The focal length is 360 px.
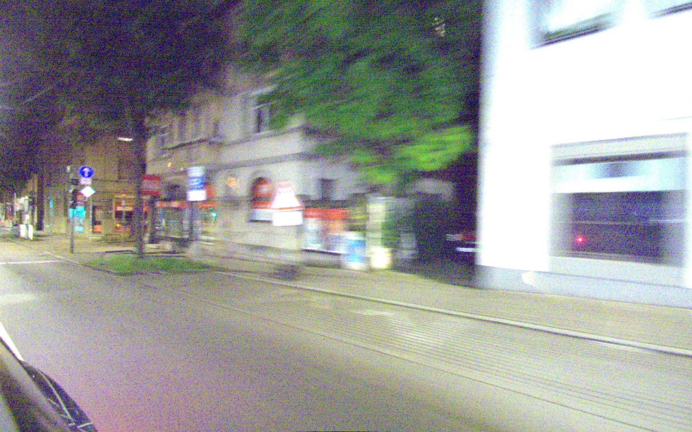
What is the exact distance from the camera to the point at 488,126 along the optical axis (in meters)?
7.69

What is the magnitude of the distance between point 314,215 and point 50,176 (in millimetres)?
41711

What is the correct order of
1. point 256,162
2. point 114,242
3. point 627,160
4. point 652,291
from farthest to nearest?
point 114,242 → point 256,162 → point 627,160 → point 652,291

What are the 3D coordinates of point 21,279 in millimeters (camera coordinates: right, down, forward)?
(-8540, 1696, 9608)

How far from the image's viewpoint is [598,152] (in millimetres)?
6257

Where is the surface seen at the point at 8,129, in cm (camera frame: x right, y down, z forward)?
(-2698, -679, 2923)

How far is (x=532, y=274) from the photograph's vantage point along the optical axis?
6.91 metres

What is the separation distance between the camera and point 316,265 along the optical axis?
11113 mm

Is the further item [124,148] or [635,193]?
[124,148]

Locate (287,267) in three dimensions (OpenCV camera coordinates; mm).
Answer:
(-1692, 1618, 11417)

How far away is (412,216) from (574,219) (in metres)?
4.74

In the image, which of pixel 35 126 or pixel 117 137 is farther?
pixel 35 126

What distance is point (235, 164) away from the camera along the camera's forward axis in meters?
13.9

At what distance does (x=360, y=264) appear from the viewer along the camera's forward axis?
9927 mm

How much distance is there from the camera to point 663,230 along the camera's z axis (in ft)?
19.3

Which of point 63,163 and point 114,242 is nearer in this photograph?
point 114,242

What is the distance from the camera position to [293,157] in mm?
11671

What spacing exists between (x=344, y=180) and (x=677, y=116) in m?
9.11

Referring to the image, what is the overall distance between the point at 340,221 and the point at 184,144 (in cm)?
836

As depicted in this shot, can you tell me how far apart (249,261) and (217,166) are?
4.25 m

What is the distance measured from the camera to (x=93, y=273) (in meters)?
11.5

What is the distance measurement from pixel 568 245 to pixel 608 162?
1587mm

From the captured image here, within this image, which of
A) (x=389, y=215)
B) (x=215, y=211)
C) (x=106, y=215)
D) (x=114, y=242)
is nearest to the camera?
(x=389, y=215)
